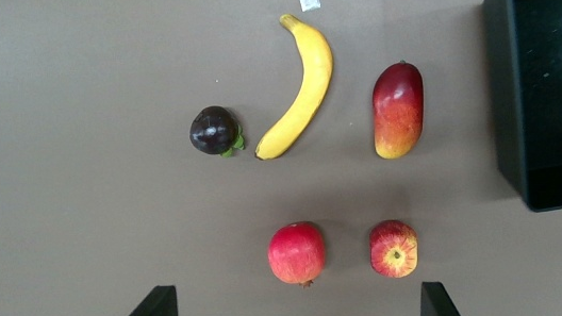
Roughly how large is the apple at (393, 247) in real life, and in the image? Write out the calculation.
Actual size ~ 7.2 cm
Edges: (393, 220), (393, 277)
Size in the image = 277 - 220 = 57 px
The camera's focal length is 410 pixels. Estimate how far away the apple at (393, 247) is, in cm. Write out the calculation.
Distance from the camera = focal length * actual size / size in the image = 410 * 7.2 / 57 = 51.8 cm
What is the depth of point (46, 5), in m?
0.54
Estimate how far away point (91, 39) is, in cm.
55.0
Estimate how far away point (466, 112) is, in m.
0.55
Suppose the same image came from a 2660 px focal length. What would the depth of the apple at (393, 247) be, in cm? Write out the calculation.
Distance from the camera = focal length * actual size / size in the image = 2660 * 7.2 / 57 = 336.0 cm
